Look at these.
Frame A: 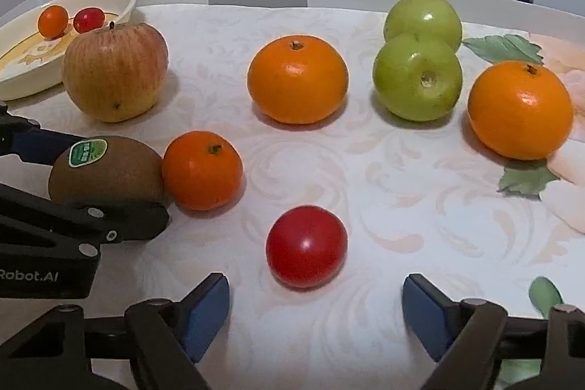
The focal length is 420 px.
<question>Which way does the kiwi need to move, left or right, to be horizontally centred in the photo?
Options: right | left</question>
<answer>right</answer>
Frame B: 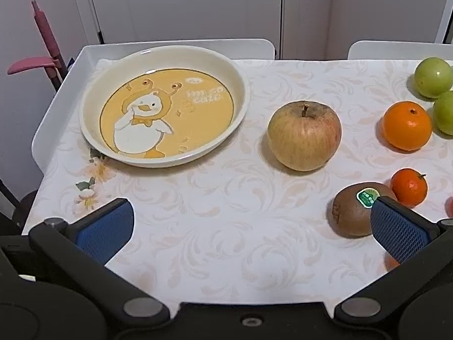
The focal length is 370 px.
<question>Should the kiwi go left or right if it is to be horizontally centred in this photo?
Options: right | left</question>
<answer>left</answer>
